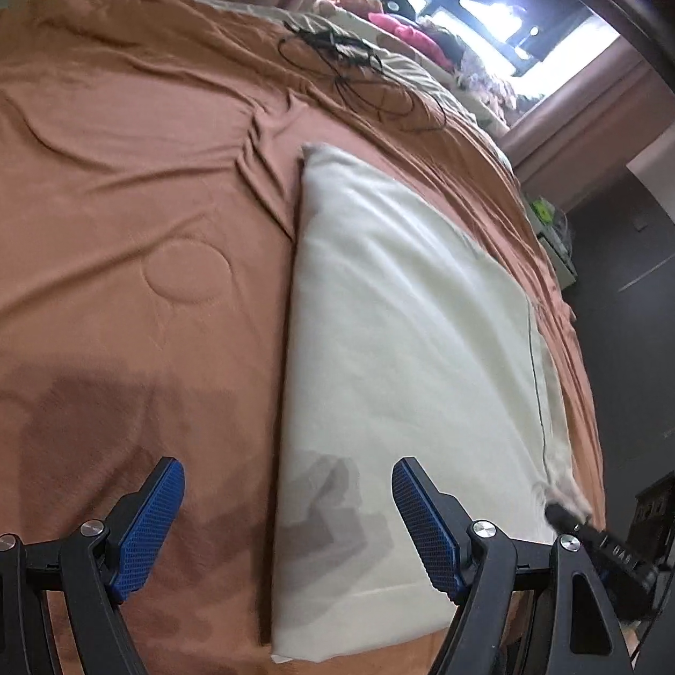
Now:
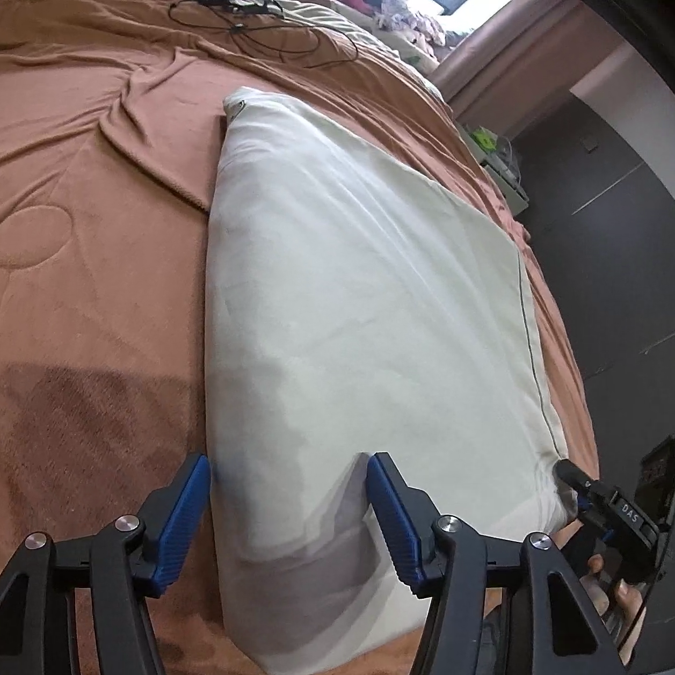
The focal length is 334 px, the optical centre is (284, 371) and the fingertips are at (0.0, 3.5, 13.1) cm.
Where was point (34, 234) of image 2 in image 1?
[195, 273]
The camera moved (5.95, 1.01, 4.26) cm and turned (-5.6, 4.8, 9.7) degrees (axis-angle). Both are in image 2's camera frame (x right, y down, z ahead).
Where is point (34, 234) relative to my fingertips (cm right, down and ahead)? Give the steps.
Match in image 1: (195, 273)
Lens distortion: too large to triangulate
Estimated depth ≈ 13.1 cm
Right of the camera ≈ -13.6 cm
Down from the camera ≈ -7.4 cm
From the fingertips = (right, down, depth) − fingertips = (-13.6, -7.4, 13.1) − (0.0, 3.5, 13.1) = (-13.6, -10.9, 0.0) cm
Would closing now pinch that exact spot? no
